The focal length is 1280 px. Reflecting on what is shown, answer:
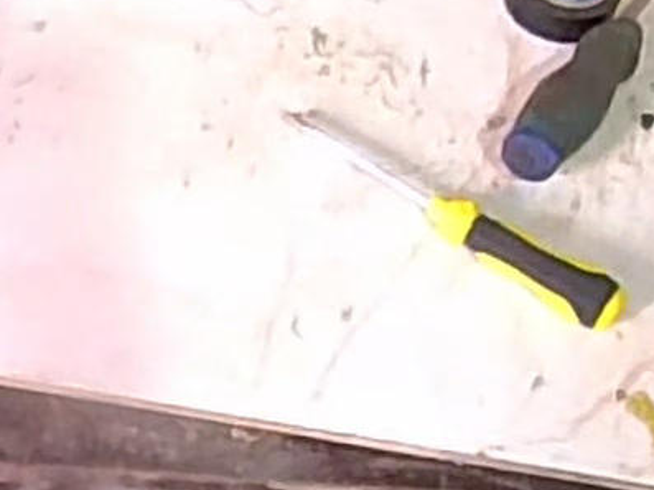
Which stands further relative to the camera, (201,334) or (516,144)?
(516,144)

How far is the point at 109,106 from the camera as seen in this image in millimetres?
539

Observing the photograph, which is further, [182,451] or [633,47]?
[633,47]

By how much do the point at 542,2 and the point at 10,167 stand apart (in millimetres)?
258

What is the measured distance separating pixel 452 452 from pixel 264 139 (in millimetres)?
154

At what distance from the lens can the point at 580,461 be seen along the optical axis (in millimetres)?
490

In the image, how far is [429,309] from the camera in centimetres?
51.2

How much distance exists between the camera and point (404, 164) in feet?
1.805

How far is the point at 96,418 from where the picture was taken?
471mm

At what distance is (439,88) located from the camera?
1.887ft

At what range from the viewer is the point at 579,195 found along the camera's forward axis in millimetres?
558

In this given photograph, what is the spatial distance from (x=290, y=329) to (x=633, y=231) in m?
0.159

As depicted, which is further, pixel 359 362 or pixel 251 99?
pixel 251 99

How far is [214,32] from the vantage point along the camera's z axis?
570mm

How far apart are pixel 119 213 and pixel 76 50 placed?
0.087 meters

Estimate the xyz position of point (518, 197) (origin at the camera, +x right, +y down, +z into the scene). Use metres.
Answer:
(0.081, -0.020, 0.552)

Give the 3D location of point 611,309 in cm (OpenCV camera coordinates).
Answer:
(11.1, 2.5, 50.9)

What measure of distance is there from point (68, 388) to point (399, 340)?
0.425 feet

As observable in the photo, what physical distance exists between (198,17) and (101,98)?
0.210 ft

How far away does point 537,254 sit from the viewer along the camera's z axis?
514 mm

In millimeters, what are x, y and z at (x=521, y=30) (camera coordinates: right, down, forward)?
(89, -99, 604)
